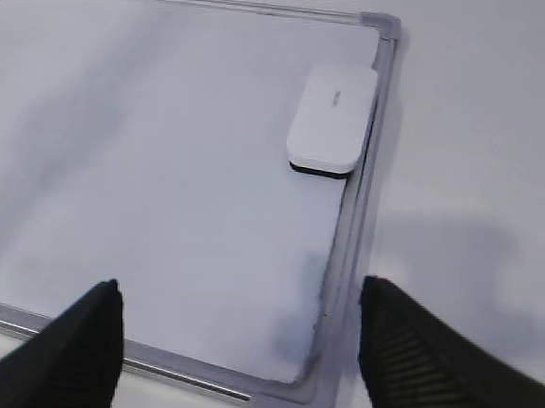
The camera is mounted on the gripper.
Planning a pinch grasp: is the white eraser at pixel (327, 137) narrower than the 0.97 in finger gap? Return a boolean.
False
